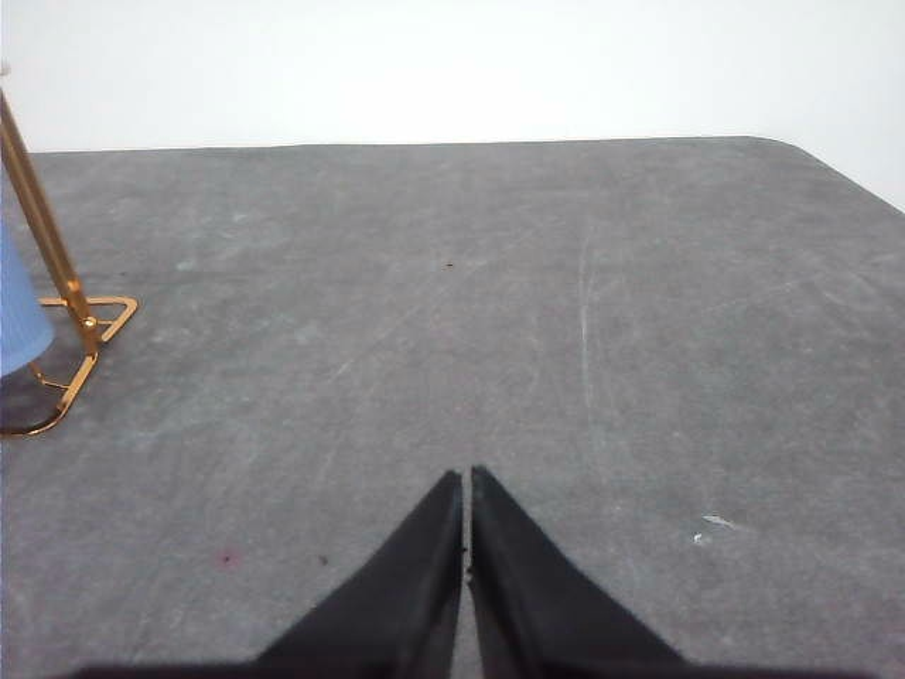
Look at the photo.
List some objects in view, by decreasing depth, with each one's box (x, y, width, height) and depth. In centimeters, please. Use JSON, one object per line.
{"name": "gold metal stand", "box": [0, 92, 139, 345], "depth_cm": 35.1}
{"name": "light blue lampshade", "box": [0, 222, 54, 154], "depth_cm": 28.9}

